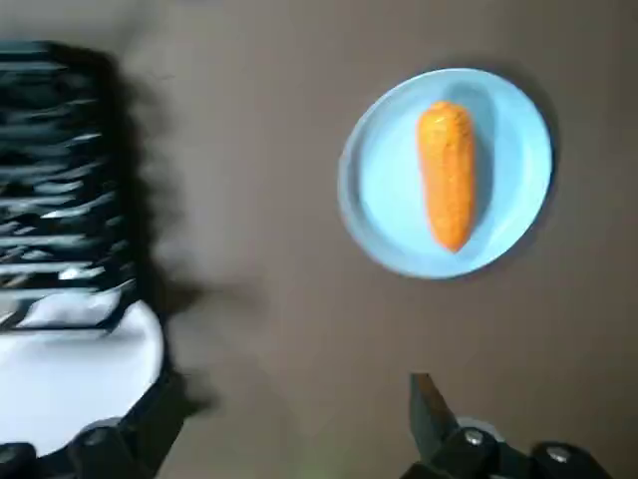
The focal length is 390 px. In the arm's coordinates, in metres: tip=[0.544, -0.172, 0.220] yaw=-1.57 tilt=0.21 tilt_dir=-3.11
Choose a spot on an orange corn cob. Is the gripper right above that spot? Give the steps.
Orange corn cob: pixel (444, 130)
Where the gripper would land: (310, 222)
Gap right in the picture ≈ 0.107 m
Gap up in the picture ≈ 0.088 m
Picture right, in the arm's axes = (cos(yaw), sin(yaw)) = (cos(-1.57), sin(-1.57)) = (0.001, -1.000)
Picture up, in the arm's axes = (-sin(yaw), cos(yaw)) = (1.000, 0.001)
Move = gap right × picture right + gap up × picture up = 0.107 × (0.001, -1.000) + 0.088 × (1.000, 0.001) = (0.088, -0.107) m
New position = tip + move = (0.544, -0.172) + (0.088, -0.107) = (0.632, -0.279) m
Length of the move = √(0.088² + (-0.107)²) = 0.139 m
Lined up (within 0.02 m)? 0.139 ≥ 0.02, so no
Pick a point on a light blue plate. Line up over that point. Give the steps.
Light blue plate: pixel (382, 202)
Where the gripper would land: (310, 222)
Gap right in the picture ≈ 0.068 m
Gap up in the picture ≈ 0.021 m
Picture right, in the arm's axes = (cos(yaw), sin(yaw)) = (cos(-1.57), sin(-1.57)) = (0.001, -1.000)
Picture up, in the arm's axes = (-sin(yaw), cos(yaw)) = (1.000, 0.001)
Move = gap right × picture right + gap up × picture up = 0.068 × (0.001, -1.000) + 0.021 × (1.000, 0.001) = (0.021, -0.068) m
New position = tip + move = (0.544, -0.172) + (0.021, -0.068) = (0.565, -0.240) m
Length of the move = √(0.021² + (-0.068)²) = 0.071 m
Lined up before moving (within 0.02 m)? 0.071 ≥ 0.02, so no
